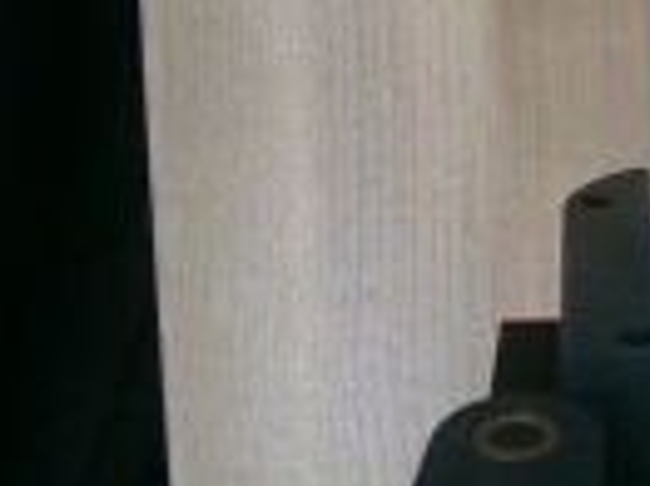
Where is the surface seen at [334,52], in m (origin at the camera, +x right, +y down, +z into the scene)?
(0.002, -0.031, 0.180)

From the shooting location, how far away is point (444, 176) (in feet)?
0.577

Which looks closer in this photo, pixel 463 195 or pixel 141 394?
pixel 463 195

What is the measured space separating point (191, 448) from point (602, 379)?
125mm

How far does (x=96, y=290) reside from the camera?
0.231 metres

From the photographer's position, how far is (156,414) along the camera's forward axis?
247 mm

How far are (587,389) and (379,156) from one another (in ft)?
0.351

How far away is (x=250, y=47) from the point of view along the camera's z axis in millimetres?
183

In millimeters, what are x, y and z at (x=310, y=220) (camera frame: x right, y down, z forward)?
(-2, -4, 182)

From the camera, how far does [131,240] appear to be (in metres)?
0.232

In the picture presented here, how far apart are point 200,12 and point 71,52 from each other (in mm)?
45

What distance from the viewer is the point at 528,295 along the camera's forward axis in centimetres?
17.3

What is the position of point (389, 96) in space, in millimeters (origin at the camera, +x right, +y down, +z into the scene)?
(11, -24, 178)

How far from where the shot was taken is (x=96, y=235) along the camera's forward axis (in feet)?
0.748

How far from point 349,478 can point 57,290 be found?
0.075 metres

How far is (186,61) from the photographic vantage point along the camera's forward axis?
18.6 cm

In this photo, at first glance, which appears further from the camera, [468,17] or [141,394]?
[141,394]

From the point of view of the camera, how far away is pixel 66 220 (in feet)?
0.734

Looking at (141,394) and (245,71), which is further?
(141,394)

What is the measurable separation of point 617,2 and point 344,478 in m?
0.090

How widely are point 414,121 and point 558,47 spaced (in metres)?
0.026
